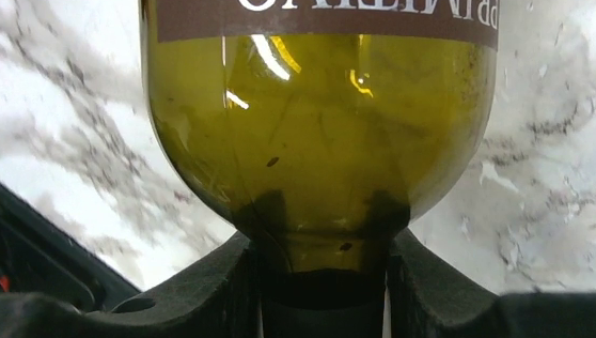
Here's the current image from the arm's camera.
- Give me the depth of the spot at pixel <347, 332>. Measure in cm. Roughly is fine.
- The spot at pixel <347, 332> sits about 11 cm away.
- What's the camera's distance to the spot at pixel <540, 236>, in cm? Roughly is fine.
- 18 cm.
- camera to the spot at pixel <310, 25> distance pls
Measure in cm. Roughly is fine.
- Roughly 8 cm.
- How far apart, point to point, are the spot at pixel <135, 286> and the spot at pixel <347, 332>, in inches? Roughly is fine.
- My estimate is 9 in.
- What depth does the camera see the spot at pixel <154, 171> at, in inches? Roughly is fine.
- About 10 in.
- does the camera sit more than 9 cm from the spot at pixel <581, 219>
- yes
